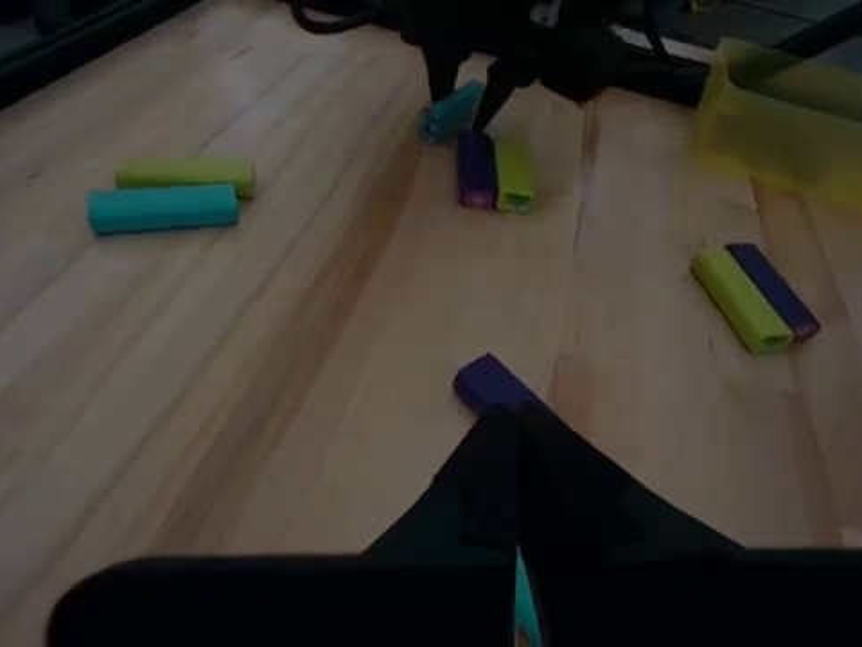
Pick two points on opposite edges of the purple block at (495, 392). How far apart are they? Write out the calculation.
Real size ≈ 2.6 cm
Edges: (474, 413), (514, 374)
Size in the image = √((514 − 474)² + (413 − 374)²) = 56 px
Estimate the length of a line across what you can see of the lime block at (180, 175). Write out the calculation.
Real size ≈ 7.6 cm
Edges: (115, 173), (253, 179)
Size in the image = √((253 − 115)² + (179 − 173)²) = 138 px
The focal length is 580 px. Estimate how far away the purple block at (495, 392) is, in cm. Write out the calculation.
Distance = focal length × real size ÷ size in the image = 580 × 2.6 ÷ 56 = 26.9 cm
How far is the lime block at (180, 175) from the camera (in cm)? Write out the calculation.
Distance = focal length × real size ÷ size in the image = 580 × 7.6 ÷ 138 = 31.9 cm
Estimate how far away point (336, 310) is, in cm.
30.2
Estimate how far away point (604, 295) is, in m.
0.35
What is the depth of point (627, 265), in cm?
37.0
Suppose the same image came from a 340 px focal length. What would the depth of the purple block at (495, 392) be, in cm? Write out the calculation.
Distance = focal length × real size ÷ size in the image = 340 × 2.6 ÷ 56 = 15.8 cm
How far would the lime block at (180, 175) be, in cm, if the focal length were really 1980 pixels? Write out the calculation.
Distance = focal length × real size ÷ size in the image = 1980 × 7.6 ÷ 138 = 109.0 cm
